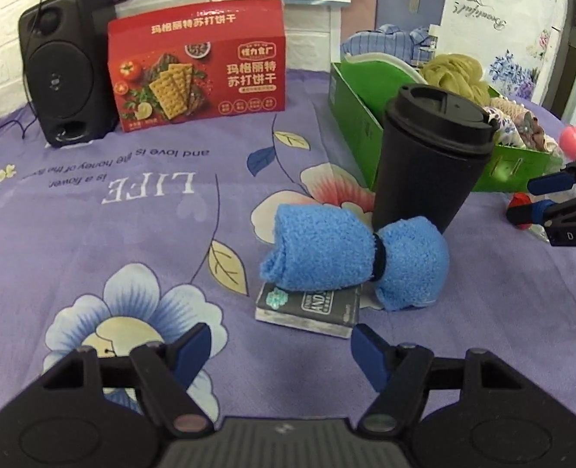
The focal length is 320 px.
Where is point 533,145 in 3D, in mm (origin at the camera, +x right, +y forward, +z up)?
(289, 289, 109)

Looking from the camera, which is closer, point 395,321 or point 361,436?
point 361,436

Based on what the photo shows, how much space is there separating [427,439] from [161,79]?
1.421ft

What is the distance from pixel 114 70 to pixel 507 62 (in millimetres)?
698

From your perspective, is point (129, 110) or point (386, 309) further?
point (129, 110)

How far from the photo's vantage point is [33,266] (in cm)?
22.2

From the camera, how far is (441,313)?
0.695ft

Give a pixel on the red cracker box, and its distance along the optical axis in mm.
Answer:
(197, 63), 353 mm

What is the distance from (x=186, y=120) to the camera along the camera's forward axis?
15.90 inches

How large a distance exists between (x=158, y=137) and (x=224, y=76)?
0.377 ft

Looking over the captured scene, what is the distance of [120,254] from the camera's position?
9.39 inches

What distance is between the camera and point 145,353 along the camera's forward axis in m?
0.089

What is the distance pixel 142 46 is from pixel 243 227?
0.279 m

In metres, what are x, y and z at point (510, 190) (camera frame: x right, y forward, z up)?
(0.279, 0.331, 0.059)

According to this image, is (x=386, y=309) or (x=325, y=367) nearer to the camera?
(x=325, y=367)

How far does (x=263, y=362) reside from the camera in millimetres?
183

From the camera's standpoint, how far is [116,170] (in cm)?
32.2

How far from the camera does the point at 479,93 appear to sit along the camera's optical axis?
0.320 metres

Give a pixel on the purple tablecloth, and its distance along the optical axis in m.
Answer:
(61, 232), 0.253 m
